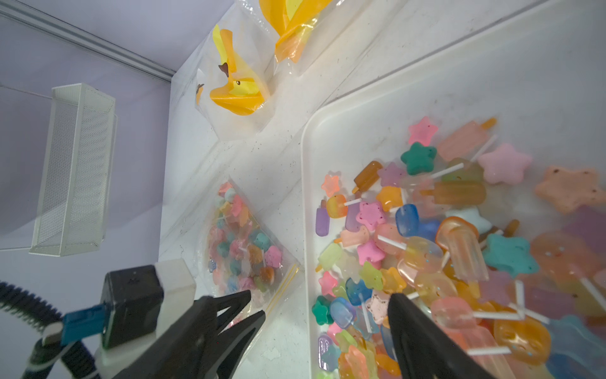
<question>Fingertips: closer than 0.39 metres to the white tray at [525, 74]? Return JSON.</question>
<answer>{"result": true}</answer>
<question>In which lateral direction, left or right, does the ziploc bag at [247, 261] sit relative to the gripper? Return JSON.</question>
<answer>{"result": "left"}</answer>
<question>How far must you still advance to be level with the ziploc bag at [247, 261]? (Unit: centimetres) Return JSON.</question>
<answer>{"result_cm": 15.1}</answer>
